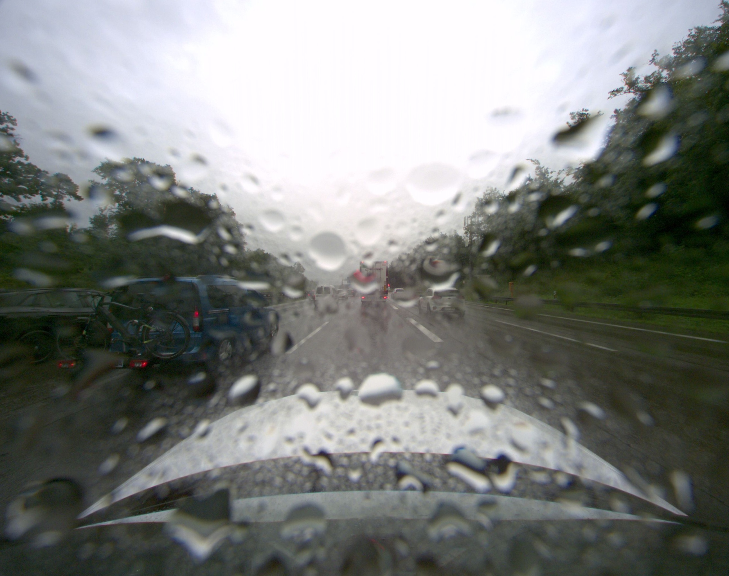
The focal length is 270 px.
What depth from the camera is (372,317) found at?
25.0 meters

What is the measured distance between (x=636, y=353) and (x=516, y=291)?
2361 centimetres

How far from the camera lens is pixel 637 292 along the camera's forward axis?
48.8 ft

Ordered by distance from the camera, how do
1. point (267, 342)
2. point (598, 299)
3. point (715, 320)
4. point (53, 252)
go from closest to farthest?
point (267, 342), point (715, 320), point (598, 299), point (53, 252)

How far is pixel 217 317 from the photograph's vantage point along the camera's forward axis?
4760 mm

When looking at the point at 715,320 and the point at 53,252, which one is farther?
the point at 53,252

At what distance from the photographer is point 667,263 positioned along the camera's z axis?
1633 centimetres

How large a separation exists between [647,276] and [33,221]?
194 feet

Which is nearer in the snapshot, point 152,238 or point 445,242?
point 152,238

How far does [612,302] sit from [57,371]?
21084mm

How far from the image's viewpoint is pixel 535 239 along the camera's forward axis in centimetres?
2890

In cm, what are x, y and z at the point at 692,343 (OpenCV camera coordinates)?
(837, 146, 708)

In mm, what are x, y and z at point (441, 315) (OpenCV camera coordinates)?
(3331, 1314, 12553)

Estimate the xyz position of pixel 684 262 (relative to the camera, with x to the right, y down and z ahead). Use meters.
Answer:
(17.63, -1.33, 15.27)

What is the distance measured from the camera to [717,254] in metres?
14.5

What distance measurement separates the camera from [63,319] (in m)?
3.87

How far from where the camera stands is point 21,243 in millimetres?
44806

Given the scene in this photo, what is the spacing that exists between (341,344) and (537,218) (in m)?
28.2

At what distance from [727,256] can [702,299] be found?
5302 mm

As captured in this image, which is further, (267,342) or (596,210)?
(596,210)

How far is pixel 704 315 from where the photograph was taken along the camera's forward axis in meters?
9.24

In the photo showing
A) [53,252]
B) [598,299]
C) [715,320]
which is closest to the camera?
[715,320]

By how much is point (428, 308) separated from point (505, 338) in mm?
5046
